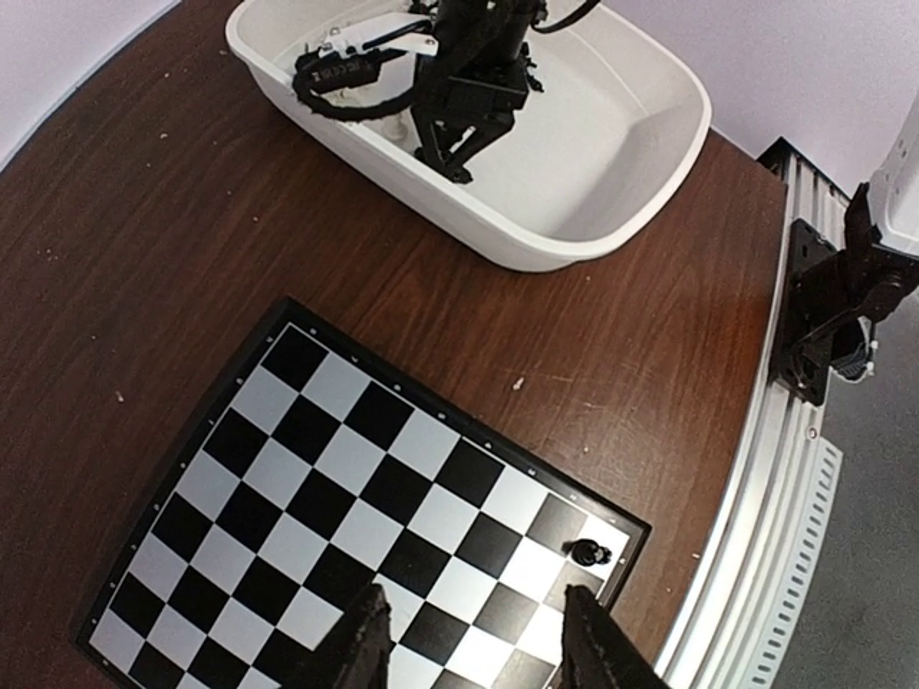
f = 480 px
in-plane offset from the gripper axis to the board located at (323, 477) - left by 9 cm; down by 8 cm
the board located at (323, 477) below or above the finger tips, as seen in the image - above
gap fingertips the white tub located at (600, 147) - 40 cm
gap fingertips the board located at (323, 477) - 19 cm
